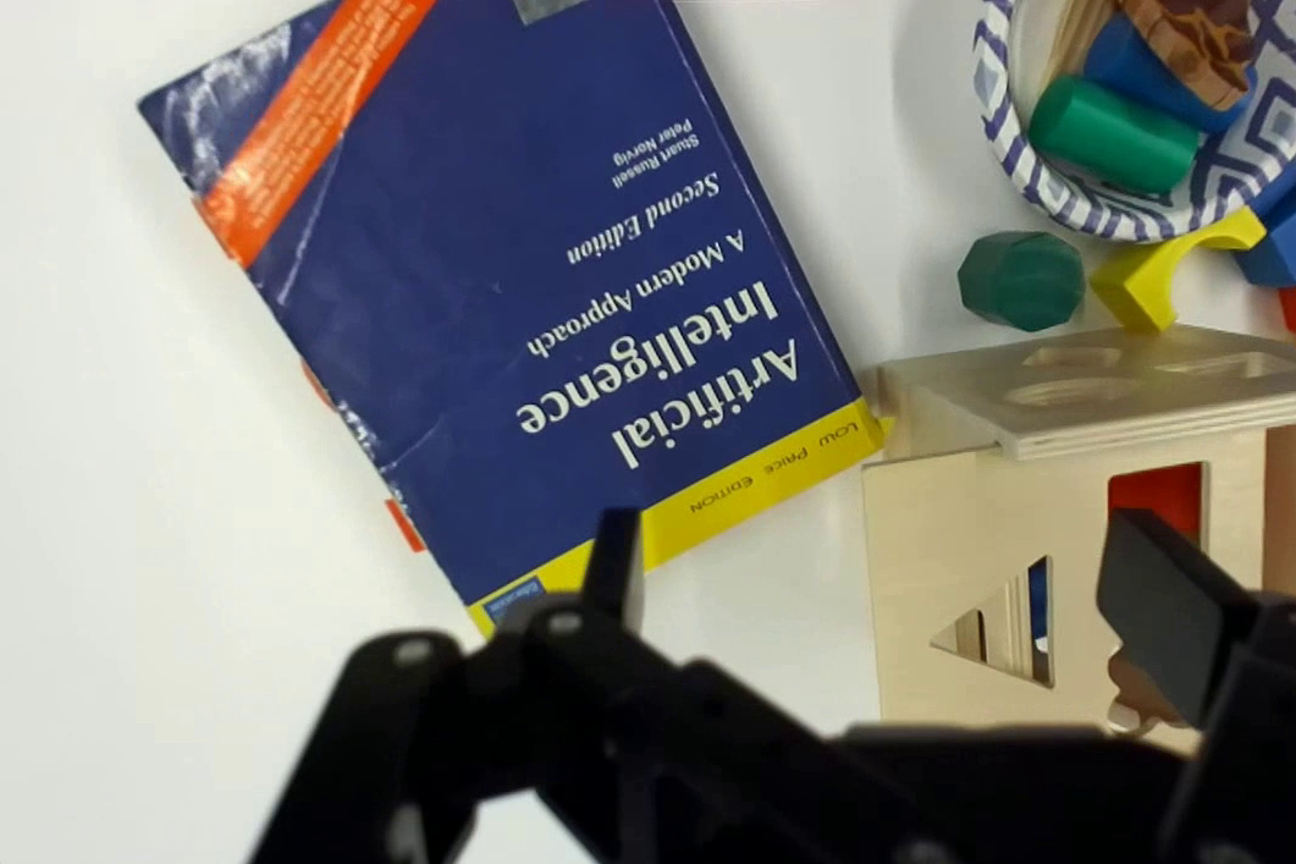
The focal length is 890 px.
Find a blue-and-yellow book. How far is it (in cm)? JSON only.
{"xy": [461, 160], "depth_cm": 32.9}
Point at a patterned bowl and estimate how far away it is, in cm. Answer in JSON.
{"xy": [1090, 212], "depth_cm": 36.5}
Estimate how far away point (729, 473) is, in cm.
36.8
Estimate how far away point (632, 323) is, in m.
0.349
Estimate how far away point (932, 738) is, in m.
0.100
